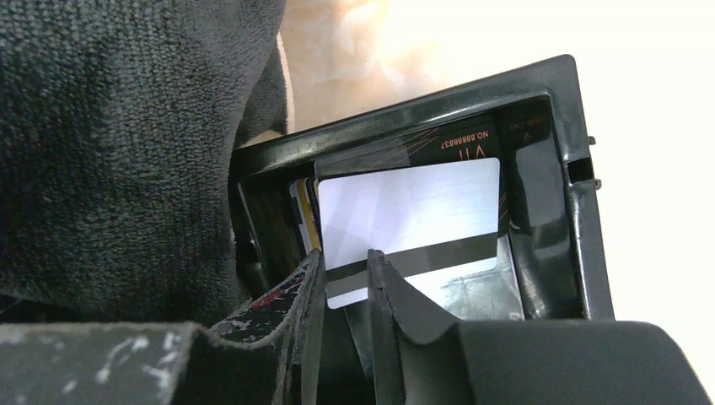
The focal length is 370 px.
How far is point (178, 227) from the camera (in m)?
0.092
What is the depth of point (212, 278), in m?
0.108
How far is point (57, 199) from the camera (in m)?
0.072
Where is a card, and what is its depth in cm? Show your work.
Location: (418, 213)
Edges: (323, 244), (497, 222)
Size in the image = sqrt((497 - 323)^2 + (244 - 222)^2) = 175 px
True size ≈ 7.7 cm
Distance = focal length * true size / size in the image = 370 * 7.7 / 175 = 16.3 cm
